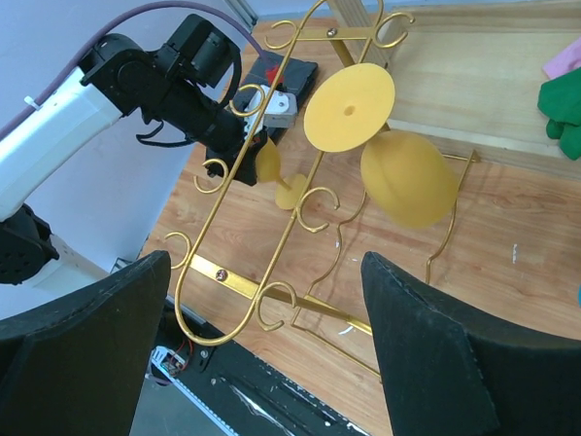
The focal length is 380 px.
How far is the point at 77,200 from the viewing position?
82.0 centimetres

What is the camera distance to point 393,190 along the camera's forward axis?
1.105ft

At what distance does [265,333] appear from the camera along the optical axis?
0.644m

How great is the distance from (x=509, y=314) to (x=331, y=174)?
0.353 metres

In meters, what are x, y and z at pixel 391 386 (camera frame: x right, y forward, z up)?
(0.030, 0.114, -0.051)

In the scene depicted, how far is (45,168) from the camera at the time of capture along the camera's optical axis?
1.331 feet

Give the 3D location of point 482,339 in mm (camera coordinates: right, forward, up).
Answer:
(34, 68, -22)

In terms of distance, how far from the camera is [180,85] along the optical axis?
17.24 inches

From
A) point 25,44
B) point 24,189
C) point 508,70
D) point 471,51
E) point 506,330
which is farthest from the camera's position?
point 25,44

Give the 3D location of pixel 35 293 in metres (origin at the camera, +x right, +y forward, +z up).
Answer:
(-0.553, 0.800, -0.163)

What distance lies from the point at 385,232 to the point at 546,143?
0.813ft

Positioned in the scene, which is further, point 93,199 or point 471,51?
point 93,199

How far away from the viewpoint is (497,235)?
0.512 metres

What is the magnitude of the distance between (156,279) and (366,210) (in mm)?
521

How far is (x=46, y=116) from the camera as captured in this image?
38.1 centimetres

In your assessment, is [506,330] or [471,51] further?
[471,51]

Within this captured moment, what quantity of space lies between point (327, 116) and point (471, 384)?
0.251 metres

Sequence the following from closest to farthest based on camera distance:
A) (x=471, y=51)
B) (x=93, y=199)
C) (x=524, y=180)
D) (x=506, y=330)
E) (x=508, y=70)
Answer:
(x=506, y=330) < (x=524, y=180) < (x=508, y=70) < (x=471, y=51) < (x=93, y=199)

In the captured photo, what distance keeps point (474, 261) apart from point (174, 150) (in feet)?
2.455

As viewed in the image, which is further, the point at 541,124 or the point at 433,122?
the point at 433,122

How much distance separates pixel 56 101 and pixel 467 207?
53.3 centimetres

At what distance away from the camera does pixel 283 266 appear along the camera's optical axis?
67.2 cm

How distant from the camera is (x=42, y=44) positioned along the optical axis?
0.691 meters
